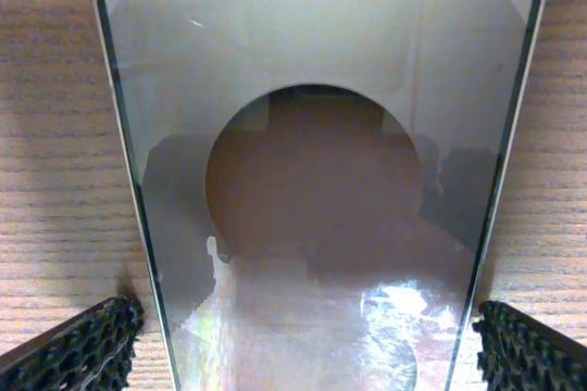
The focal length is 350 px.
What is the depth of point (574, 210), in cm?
8.9
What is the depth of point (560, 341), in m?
0.071
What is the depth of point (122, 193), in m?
0.085
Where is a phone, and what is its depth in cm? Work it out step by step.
Position in the image: (319, 112)
Edges: (134, 195), (498, 195)
Span in pixels = 498 − 134 = 364 px
Real span ≈ 8.7 cm
Depth = focal length × real span ÷ span in pixels = 350 × 8.7 ÷ 364 = 8.4 cm
